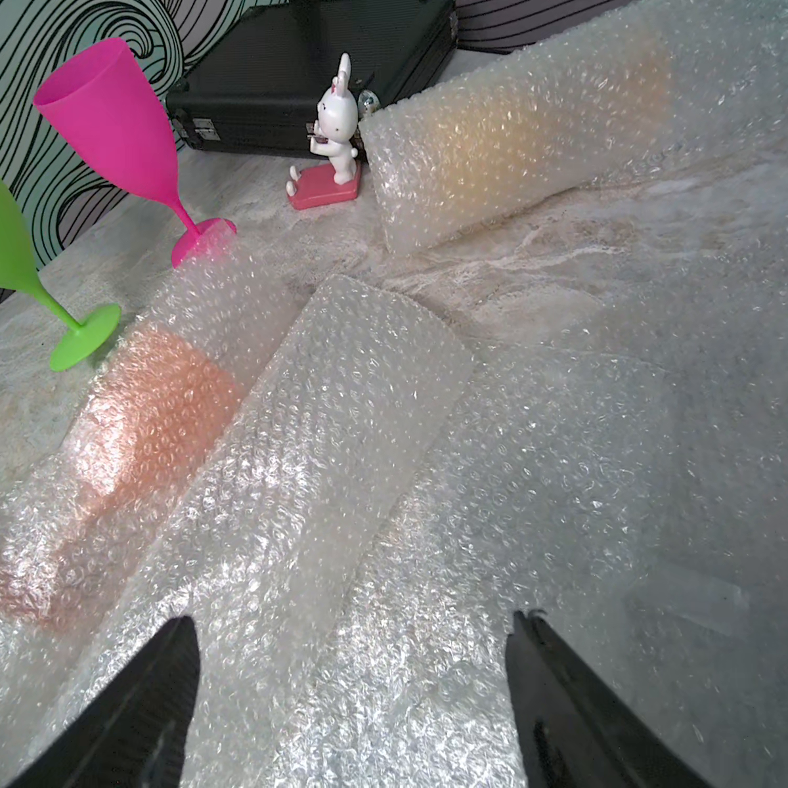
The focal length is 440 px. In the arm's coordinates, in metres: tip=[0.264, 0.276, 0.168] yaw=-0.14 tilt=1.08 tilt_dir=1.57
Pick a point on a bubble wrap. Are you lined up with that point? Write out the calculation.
Bubble wrap: pixel (670, 77)
Where the gripper would land if lowered straight down: (423, 684)
Offset right in the image ≈ 0.210 m
Offset up in the image ≈ 0.330 m
Image right, in the arm's axes = (cos(yaw), sin(yaw)) = (cos(-0.14), sin(-0.14)) = (0.990, -0.140)
Image up, in the arm's axes = (-sin(yaw), cos(yaw)) = (0.140, 0.990)
Move = offset right × image right + offset up × image up = 0.210 × (0.990, -0.140) + 0.330 × (0.140, 0.990) = (0.254, 0.297) m
Target = tip + move = (0.264, 0.276) + (0.254, 0.297) = (0.518, 0.573) m
Length of the move = √(0.254² + 0.297²) = 0.391 m
Lined up (within 0.02 m)? 0.391 ≥ 0.02, so no
